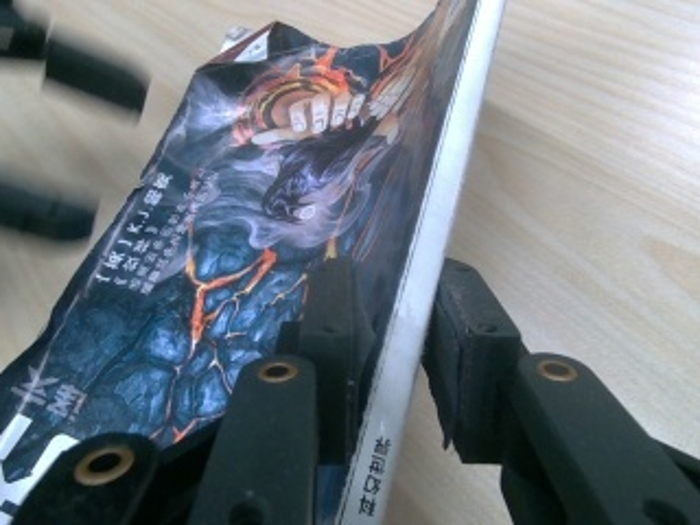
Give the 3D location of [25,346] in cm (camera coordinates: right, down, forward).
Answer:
(-14.1, 3.6, 20.3)

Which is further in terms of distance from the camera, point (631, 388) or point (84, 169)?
point (84, 169)

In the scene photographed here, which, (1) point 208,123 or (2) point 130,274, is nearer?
(2) point 130,274

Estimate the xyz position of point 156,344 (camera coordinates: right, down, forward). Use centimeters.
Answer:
(-7.3, 3.1, 18.0)

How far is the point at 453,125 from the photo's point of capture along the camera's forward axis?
3.73 inches

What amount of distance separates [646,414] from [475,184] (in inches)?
3.99

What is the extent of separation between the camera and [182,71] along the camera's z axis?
277 millimetres

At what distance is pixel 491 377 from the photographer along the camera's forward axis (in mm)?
76

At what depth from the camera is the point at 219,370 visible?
16.9cm

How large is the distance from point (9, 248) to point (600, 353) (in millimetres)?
267

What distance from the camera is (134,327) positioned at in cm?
18.5

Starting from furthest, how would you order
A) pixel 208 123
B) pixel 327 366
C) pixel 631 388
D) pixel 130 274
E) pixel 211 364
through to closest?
1. pixel 208 123
2. pixel 130 274
3. pixel 211 364
4. pixel 631 388
5. pixel 327 366

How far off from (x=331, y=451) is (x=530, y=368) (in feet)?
0.110

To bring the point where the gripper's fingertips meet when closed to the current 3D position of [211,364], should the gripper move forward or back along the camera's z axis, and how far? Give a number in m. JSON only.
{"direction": "forward", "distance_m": 0.059}

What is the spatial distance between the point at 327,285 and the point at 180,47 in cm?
25.8

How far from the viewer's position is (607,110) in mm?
201

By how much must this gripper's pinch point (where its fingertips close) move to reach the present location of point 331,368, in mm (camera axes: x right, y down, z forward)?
(-11, 10, -36)

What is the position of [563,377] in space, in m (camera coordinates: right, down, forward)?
(0.032, 0.017, 0.071)

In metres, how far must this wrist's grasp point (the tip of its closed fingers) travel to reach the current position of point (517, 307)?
0.075

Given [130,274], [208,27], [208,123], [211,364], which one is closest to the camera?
[211,364]

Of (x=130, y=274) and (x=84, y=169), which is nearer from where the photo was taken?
(x=130, y=274)

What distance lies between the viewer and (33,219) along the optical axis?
6.01 inches

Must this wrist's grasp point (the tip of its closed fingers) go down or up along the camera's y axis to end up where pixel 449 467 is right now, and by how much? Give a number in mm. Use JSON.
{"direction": "down", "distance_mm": 57}

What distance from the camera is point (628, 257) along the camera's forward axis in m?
0.168

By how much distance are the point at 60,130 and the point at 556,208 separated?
270mm

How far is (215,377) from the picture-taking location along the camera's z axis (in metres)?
0.168
